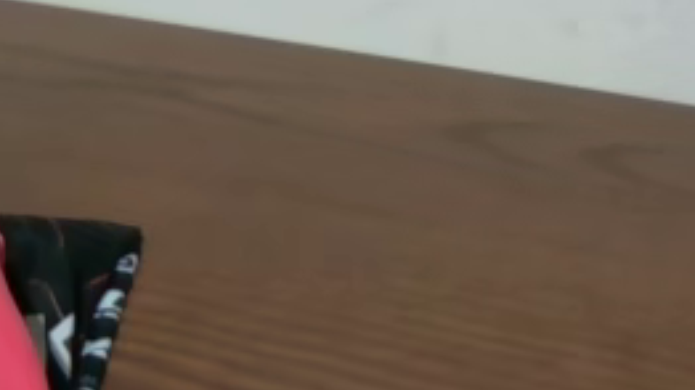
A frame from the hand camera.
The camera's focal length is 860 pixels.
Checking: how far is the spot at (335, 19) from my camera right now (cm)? 61.3
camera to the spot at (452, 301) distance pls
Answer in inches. 15.3
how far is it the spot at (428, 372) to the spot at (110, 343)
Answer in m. 0.127
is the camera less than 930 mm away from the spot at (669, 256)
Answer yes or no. yes
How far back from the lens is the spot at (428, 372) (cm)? 35.0
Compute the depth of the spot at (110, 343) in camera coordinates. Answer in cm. 34.7
